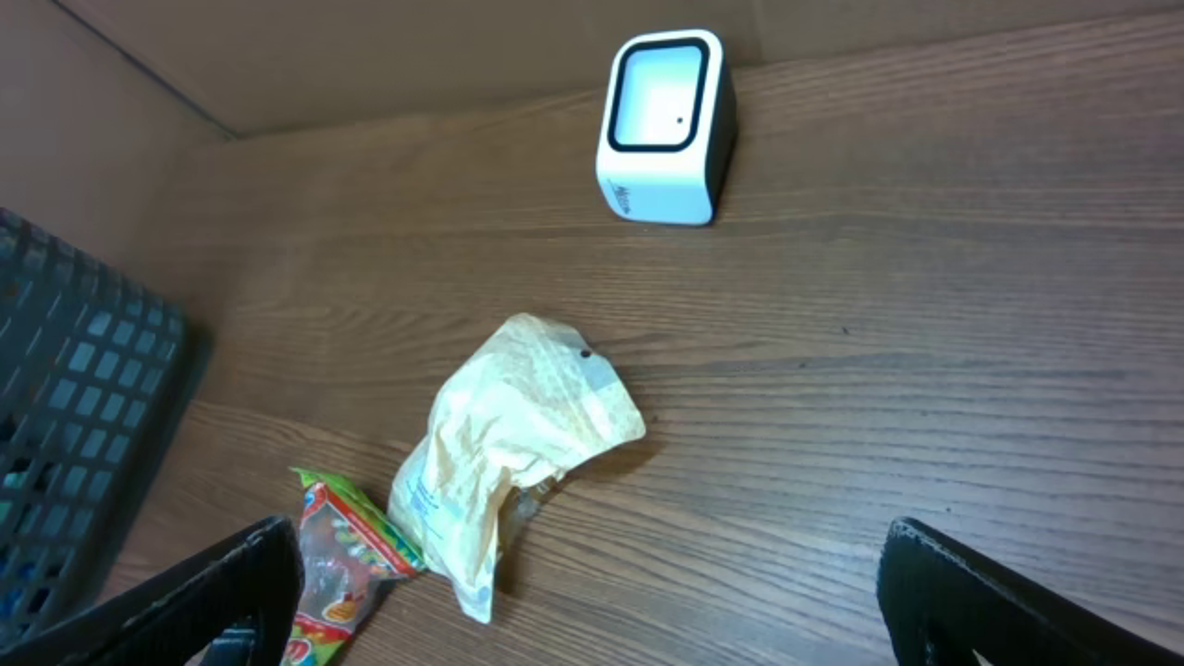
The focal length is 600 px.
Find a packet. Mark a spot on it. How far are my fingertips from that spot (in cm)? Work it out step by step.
Where the fingertips would meet: at (585, 550), depth ≈ 9.5 cm
Packet: at (531, 409), depth ≈ 39.7 cm
Forward = object depth - fingertip depth = 39.7 - 9.5 = 30.2 cm
Right of the fingertips ≈ -3.6 cm
Down from the fingertips ≈ 1.8 cm
Straight-line distance = sqrt(forward^2 + right^2 + down^2) = sqrt(30.2^2 + (-3.6)^2 + 1.8^2) = 30.5 cm
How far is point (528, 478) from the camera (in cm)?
40.2
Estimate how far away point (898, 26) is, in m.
0.456
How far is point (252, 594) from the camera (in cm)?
8.2
